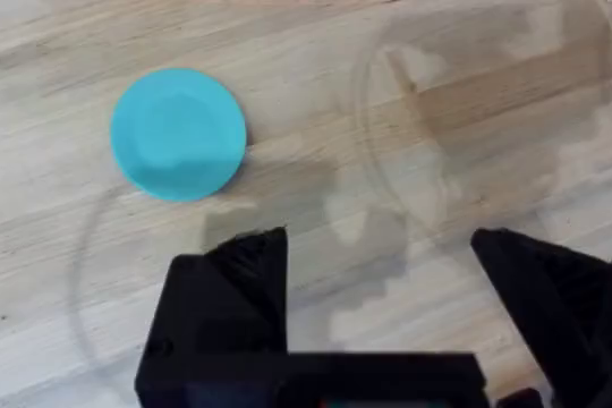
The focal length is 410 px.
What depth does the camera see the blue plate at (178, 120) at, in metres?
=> Approximately 0.363 metres.
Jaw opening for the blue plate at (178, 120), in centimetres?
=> That'd be about 11.4 centimetres.
